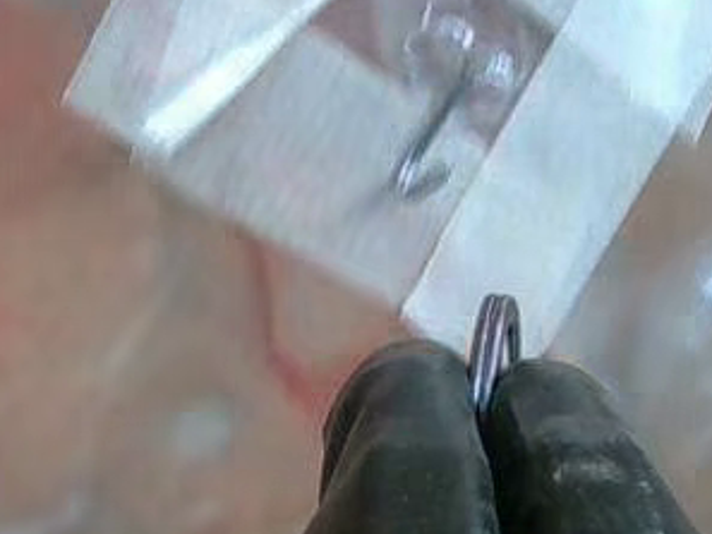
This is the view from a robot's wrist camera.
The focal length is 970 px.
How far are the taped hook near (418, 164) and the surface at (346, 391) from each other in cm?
8.1 cm.
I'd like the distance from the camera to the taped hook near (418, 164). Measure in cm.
17.2 cm.
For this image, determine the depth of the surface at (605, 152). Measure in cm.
18.3 cm.
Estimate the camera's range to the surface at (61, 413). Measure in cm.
16.4 cm.
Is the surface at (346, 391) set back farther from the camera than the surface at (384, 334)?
No.
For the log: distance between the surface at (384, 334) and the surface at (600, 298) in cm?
4.6 cm.
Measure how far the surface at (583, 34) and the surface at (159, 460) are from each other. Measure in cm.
10.8 cm.
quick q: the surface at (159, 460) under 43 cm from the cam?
Yes.
